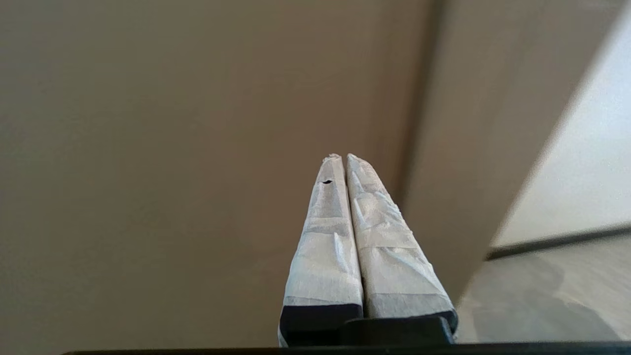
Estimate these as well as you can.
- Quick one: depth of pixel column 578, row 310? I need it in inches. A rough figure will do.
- 30 inches
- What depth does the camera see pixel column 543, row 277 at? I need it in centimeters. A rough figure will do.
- 83 centimeters
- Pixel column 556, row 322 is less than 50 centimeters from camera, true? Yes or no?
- no
